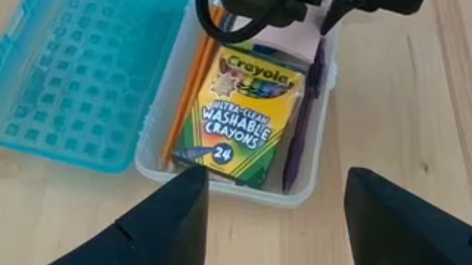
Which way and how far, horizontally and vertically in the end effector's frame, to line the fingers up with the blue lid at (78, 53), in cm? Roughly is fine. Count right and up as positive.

[-15, -4]

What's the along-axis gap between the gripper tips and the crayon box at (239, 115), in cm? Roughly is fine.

24

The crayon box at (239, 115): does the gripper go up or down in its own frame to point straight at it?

down

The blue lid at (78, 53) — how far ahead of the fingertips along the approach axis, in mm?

324

